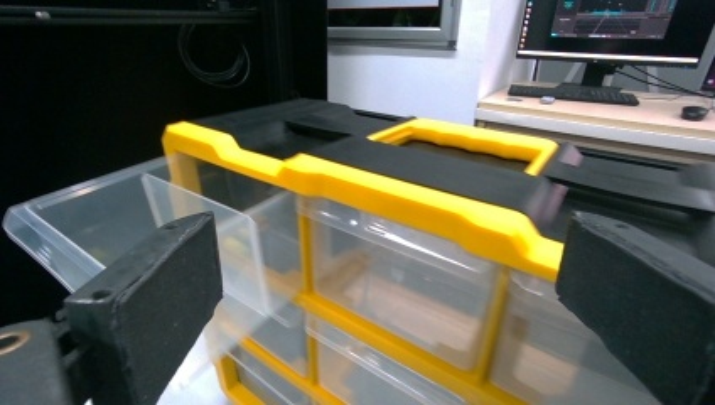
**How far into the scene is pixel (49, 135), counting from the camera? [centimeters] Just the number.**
101.3

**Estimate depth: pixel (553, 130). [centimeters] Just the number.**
117.8

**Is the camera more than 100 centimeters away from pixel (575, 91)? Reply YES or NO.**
YES

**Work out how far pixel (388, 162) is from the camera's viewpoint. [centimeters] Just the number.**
20.8

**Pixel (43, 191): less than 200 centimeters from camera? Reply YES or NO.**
YES

